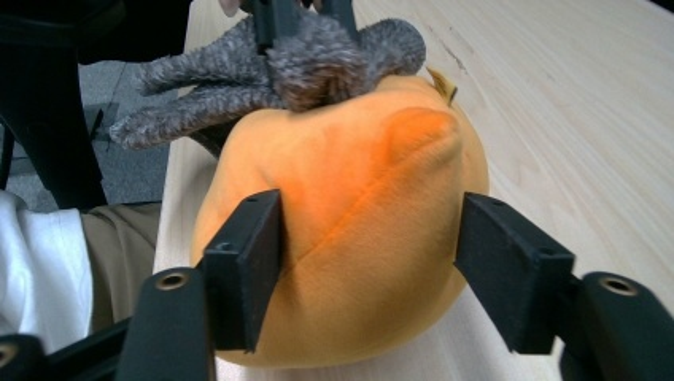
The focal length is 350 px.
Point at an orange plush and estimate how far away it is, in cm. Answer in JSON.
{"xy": [371, 161], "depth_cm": 8.7}
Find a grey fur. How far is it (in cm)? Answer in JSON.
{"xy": [318, 69], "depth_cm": 12.0}
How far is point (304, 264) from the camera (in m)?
0.090
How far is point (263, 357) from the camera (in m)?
0.097
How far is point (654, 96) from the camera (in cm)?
32.0
